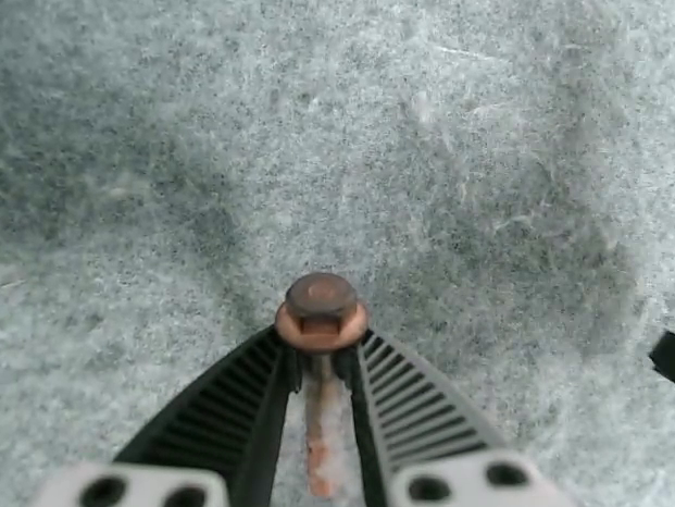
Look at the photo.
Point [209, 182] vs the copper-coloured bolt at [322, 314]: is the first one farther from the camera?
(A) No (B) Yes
(B)
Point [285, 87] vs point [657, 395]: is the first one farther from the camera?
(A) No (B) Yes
(A)
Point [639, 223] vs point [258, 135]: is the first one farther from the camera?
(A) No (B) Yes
(B)
